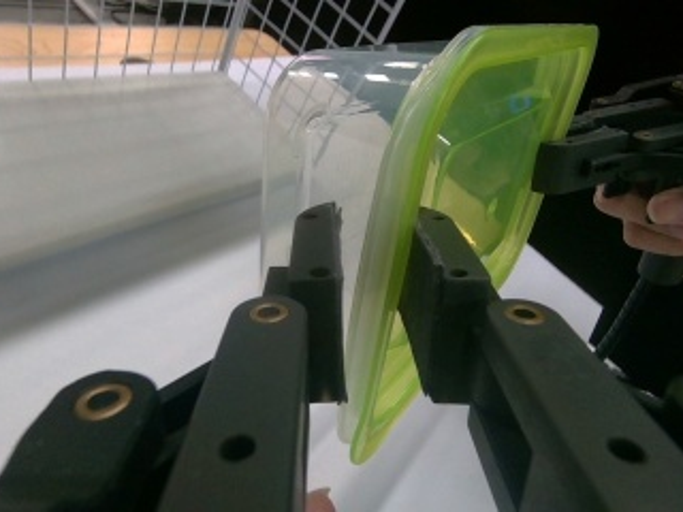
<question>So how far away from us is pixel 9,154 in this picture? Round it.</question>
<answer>Somewhere near 30 cm.</answer>
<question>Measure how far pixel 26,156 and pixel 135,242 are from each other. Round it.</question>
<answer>roughly 9 cm</answer>
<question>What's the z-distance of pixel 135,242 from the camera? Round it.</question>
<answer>32 cm from the camera.</answer>
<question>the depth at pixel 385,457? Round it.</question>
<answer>29 cm or so.</answer>
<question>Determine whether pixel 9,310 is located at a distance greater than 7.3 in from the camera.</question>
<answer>yes</answer>
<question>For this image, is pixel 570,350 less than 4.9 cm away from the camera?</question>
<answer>no</answer>
